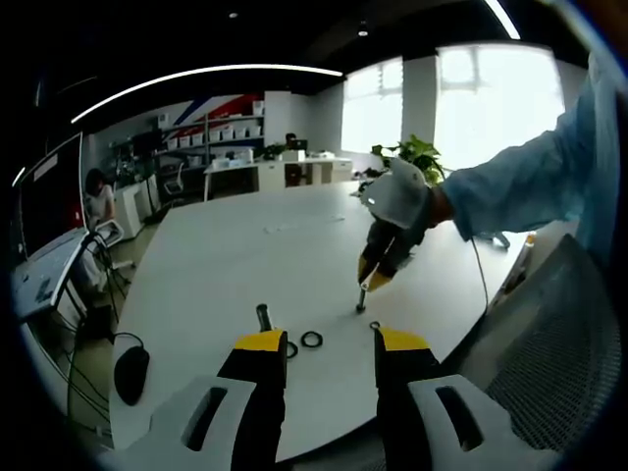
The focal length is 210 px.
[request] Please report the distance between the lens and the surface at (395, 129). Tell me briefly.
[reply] The distance from the camera to the surface at (395, 129) is 10 feet.
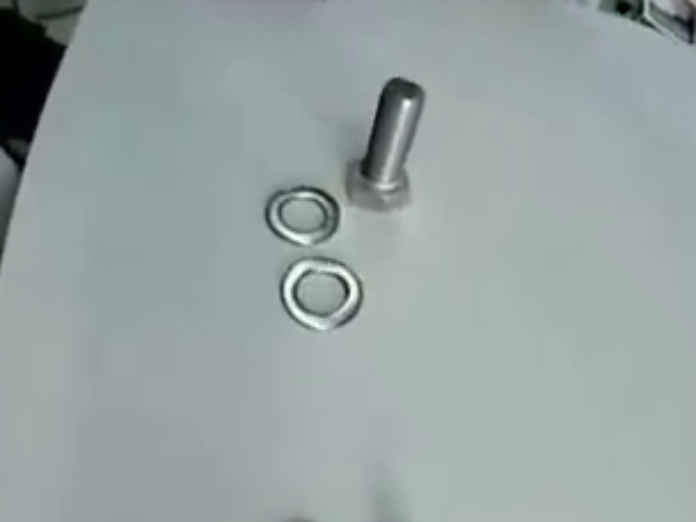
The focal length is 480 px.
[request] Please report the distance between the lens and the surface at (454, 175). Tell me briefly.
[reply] The distance from the camera to the surface at (454, 175) is 1 foot.
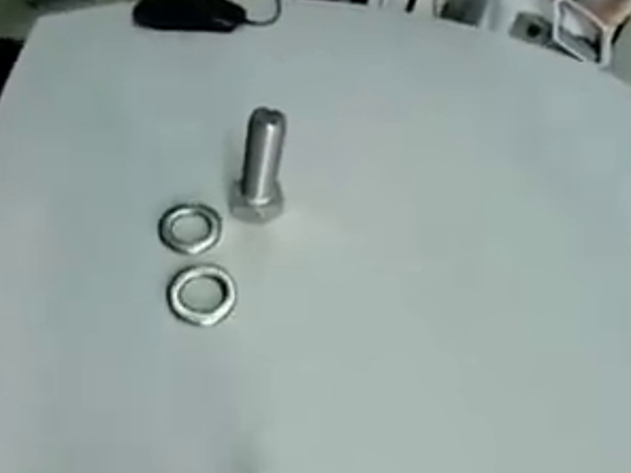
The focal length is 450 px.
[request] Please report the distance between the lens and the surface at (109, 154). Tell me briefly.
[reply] The distance from the camera to the surface at (109, 154) is 1 foot.
